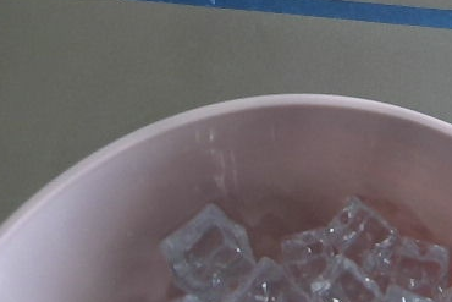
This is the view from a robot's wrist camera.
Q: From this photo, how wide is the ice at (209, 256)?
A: I'd say 2.9 centimeters.
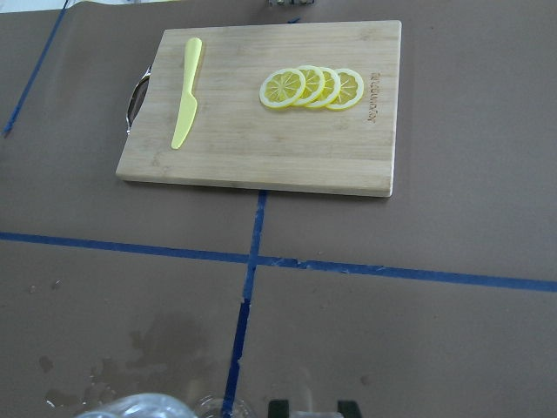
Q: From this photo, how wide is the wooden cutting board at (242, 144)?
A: I'd say 32.3 centimeters.
